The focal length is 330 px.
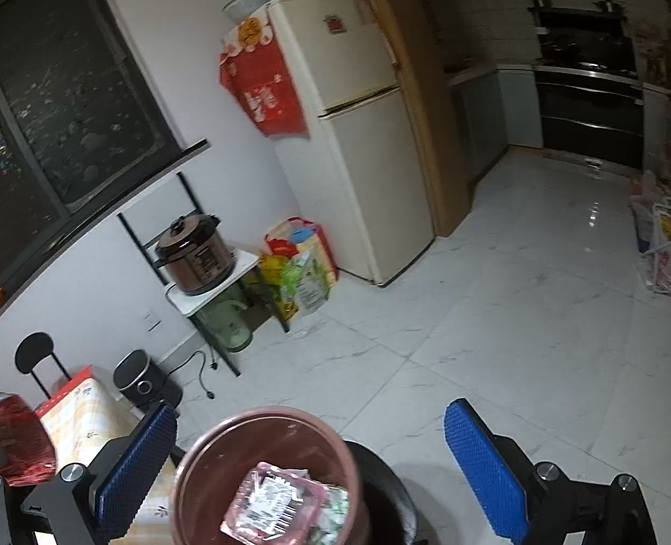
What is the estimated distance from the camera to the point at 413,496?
2.688 ft

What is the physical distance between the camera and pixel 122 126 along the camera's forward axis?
126.4 centimetres

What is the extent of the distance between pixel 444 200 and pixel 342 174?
2.201ft

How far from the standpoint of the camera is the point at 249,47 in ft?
3.649

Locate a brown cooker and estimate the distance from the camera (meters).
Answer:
[196, 256], 1.166 meters

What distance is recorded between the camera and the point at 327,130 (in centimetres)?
117.3

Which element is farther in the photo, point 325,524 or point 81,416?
point 81,416

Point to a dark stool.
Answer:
(391,510)

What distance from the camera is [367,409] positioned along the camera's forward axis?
3.685ft

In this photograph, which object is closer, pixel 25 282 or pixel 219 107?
pixel 25 282

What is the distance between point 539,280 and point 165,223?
1.762 meters

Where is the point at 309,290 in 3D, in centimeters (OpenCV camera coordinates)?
(-12.3, 8.5, 159.3)

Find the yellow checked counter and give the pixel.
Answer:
[88,413]

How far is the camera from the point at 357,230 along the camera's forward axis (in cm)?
145.7

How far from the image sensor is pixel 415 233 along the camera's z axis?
164.7cm

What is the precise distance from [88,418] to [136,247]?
109.2 centimetres

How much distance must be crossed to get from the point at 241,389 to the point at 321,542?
1094 millimetres

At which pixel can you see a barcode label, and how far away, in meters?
[275, 510], 0.363 meters

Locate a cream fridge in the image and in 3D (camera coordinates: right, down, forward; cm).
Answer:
(353, 138), at (7.8, -53.0, 123.4)

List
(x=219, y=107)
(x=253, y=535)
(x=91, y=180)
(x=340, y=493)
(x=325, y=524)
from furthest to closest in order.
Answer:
(x=219, y=107) → (x=91, y=180) → (x=340, y=493) → (x=325, y=524) → (x=253, y=535)

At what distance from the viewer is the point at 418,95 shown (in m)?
1.341

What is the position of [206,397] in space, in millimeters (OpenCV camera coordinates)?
(-594, 572, 1378)

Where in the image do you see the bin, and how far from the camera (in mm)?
(207, 467), 389 mm
